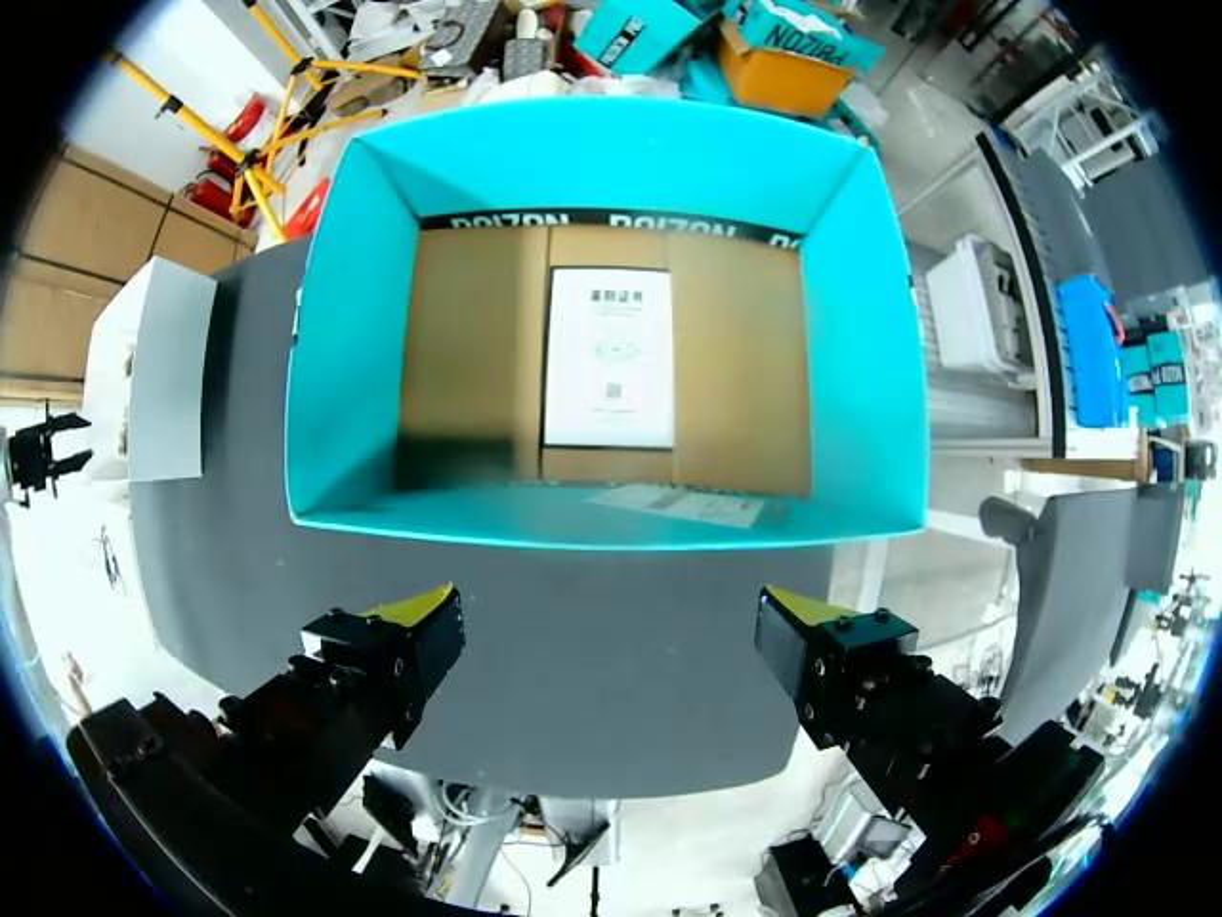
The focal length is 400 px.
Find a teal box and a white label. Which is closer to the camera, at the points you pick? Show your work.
Teal box: pixel (575, 155), depth ≈ 24.9 cm
White label: pixel (611, 352), depth ≈ 34.6 cm
Comparison: 24.9 < 34.6
Closer: teal box
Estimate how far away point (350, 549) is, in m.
0.347
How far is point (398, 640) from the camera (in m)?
0.071
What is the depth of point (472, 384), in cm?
34.3
